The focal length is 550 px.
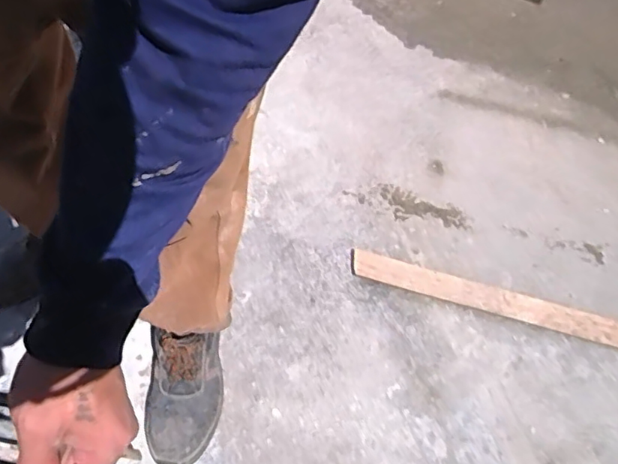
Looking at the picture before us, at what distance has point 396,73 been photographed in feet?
4.551

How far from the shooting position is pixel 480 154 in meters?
1.252

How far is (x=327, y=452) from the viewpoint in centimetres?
86.5

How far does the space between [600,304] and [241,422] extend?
2.289ft

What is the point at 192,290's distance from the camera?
0.721 meters

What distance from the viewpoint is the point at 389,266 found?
41.43 inches

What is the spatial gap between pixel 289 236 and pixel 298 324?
0.615ft

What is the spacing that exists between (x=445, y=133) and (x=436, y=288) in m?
0.407

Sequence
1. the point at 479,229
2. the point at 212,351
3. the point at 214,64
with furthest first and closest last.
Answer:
the point at 479,229
the point at 212,351
the point at 214,64

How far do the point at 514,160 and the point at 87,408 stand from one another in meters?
1.128

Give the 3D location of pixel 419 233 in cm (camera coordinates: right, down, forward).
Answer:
(22.0, 0.2, 111.5)

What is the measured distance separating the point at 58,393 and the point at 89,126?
0.154 meters

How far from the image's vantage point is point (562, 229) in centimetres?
114.8

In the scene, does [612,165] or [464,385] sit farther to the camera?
[612,165]

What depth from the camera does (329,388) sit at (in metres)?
0.921

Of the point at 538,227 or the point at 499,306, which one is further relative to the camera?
the point at 538,227

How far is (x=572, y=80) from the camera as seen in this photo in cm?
140.7

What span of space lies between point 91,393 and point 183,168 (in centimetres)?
14.1

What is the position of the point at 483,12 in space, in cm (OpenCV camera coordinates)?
(47.8, -60.2, 154.2)

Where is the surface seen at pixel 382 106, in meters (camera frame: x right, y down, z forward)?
(0.173, -0.294, 1.314)

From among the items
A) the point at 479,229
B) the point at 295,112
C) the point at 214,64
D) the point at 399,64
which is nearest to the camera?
the point at 214,64

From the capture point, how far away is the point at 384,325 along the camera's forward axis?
0.994 meters

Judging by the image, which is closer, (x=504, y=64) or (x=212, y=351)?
(x=212, y=351)
